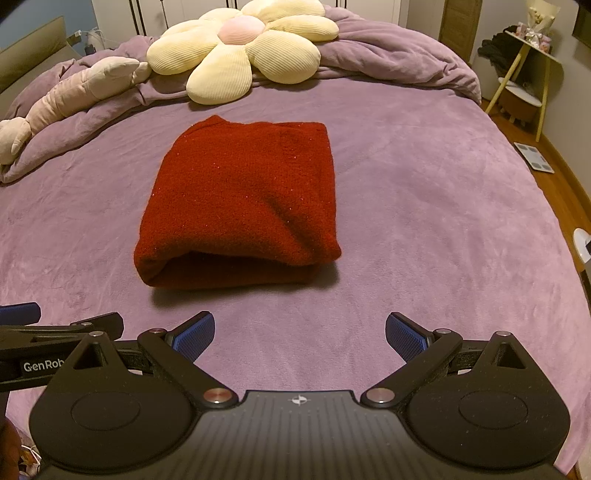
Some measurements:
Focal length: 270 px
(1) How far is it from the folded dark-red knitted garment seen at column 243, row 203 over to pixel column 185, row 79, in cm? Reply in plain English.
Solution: The estimated distance from pixel column 185, row 79 to the folded dark-red knitted garment seen at column 243, row 203 is 56.3 cm.
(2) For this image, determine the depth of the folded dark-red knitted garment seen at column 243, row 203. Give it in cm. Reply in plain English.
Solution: Measured from the camera, the folded dark-red knitted garment seen at column 243, row 203 is 27.2 cm away.
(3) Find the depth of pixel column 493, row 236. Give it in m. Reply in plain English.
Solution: In camera coordinates, pixel column 493, row 236 has a depth of 0.328 m.
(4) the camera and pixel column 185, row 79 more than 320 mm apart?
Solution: yes
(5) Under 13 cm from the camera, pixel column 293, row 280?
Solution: no
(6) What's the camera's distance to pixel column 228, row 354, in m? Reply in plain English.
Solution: Seen from the camera, pixel column 228, row 354 lies at a depth of 0.265 m.
